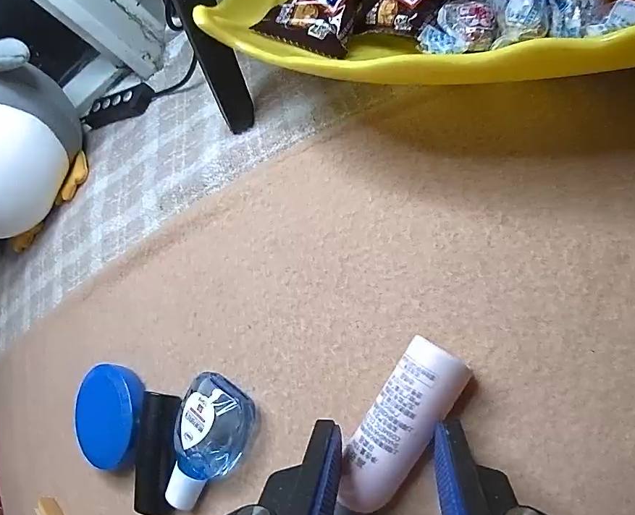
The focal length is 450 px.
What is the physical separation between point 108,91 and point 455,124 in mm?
281

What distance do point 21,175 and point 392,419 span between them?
0.913 feet

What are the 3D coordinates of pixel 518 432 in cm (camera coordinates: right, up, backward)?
(5.8, -5.1, -11.4)

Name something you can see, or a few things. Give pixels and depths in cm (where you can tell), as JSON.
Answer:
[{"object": "clear blue bottle", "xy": [211, 431]}, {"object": "yellow leaf dish", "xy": [530, 55], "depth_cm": 10.0}, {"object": "black cylinder", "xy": [157, 453], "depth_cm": 15.9}, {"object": "blue lid", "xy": [110, 427], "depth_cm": 17.6}, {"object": "pink tube", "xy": [403, 424], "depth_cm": 11.5}]

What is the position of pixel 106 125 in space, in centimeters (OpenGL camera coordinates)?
(-16.2, 10.3, -30.3)

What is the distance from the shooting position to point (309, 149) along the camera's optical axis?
0.190 metres

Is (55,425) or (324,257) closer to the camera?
(324,257)

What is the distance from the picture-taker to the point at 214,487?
0.155 m

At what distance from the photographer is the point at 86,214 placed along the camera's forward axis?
268mm

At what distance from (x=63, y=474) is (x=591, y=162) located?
0.297m

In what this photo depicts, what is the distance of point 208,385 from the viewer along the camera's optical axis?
0.153 metres

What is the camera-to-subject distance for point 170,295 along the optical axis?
199 mm

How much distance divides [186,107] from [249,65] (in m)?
0.046

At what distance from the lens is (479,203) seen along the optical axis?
0.145 metres

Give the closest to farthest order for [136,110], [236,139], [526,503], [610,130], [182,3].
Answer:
[526,503], [610,130], [182,3], [236,139], [136,110]

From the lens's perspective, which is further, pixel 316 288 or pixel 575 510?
pixel 316 288

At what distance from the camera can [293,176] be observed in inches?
7.39

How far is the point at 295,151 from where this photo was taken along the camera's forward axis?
0.193 m
